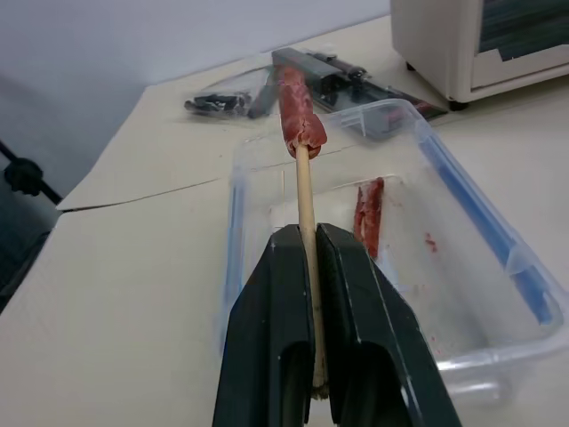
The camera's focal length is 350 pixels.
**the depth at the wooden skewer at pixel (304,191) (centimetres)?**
11.4 cm.

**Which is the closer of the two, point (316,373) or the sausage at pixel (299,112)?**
Point (316,373).

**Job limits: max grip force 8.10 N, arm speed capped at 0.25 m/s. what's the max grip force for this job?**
The max grip force is 8.10 N.

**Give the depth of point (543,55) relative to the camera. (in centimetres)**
29.5 cm.

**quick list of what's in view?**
table, plastic container, stick with reddish meat-like piece, gripper fingers, plastic bag, white appliance

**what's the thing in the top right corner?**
It's part of a white boxy appliance with a dark front panel, maybe a toaster oven.

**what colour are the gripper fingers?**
The gripper fingers are black.

